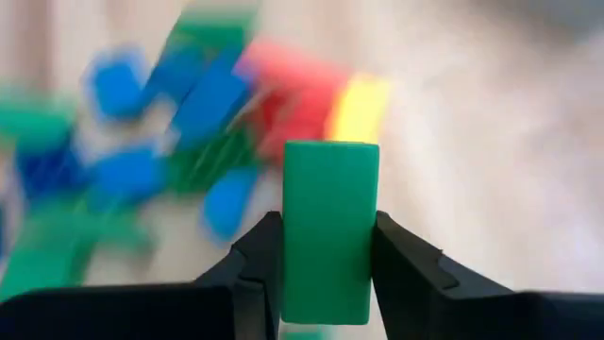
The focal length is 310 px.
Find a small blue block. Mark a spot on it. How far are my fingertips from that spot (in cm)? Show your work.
Where the fingertips would meet: pixel (332, 223), depth: about 10.9 cm
Small blue block: pixel (227, 197), depth: about 17.8 cm
Ahead = object depth - fingertip depth = 17.8 - 10.9 = 6.9 cm
Right of the fingertips: about -5.4 cm
Down from the fingertips: about -0.3 cm
Distance = sqrt(ahead^2 + right^2 + down^2) = sqrt(6.9^2 + (-5.4)^2 + (-0.3)^2) = 8.8 cm
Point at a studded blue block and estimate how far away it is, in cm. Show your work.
Position in the image: (128, 174)
Edges: (92, 183), (162, 169)
Span in the image = sqrt((162 - 92)^2 + (183 - 169)^2) = 71 px
Real span: about 4.0 cm
Depth = focal length * real span / span in the image = 310 * 4.0 / 71 = 17.5 cm
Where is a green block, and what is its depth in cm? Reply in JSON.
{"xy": [330, 168], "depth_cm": 9.1}
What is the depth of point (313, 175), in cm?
9.2
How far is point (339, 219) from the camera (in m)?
0.092
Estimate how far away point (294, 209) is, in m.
0.092
